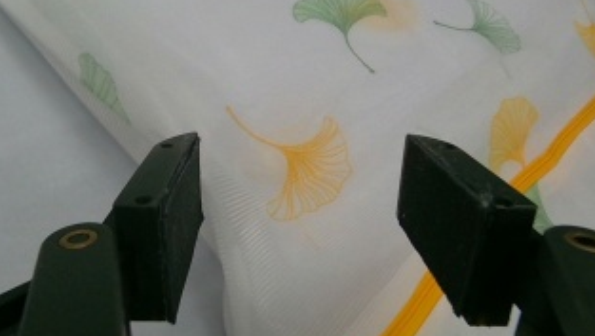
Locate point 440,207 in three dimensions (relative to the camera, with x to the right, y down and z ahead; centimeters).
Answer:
(2.9, 0.8, 8.8)

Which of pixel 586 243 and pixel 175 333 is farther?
pixel 175 333

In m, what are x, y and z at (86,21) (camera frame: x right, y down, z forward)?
(-0.092, -0.064, 0.171)

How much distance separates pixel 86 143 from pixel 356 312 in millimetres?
125

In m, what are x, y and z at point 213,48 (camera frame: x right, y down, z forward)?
(-0.040, -0.056, 0.190)

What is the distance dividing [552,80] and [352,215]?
189 mm

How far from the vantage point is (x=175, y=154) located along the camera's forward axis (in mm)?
93

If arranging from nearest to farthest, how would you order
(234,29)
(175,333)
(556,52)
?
(175,333), (234,29), (556,52)

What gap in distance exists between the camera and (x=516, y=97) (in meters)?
0.26

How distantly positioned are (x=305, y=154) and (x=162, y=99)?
0.07 metres

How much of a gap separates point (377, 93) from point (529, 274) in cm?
15.2

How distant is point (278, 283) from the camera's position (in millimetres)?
155

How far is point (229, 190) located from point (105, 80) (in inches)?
2.75

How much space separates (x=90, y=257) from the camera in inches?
2.49

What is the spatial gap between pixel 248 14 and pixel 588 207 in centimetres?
21.8

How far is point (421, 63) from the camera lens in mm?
238

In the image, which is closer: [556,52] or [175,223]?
[175,223]

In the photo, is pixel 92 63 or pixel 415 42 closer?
pixel 92 63

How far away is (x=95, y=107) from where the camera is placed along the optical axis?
0.16 metres

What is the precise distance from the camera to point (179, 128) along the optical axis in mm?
169

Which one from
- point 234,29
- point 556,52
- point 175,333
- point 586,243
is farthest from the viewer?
point 556,52

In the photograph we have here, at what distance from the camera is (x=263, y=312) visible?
0.495 feet

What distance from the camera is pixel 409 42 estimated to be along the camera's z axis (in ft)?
0.79
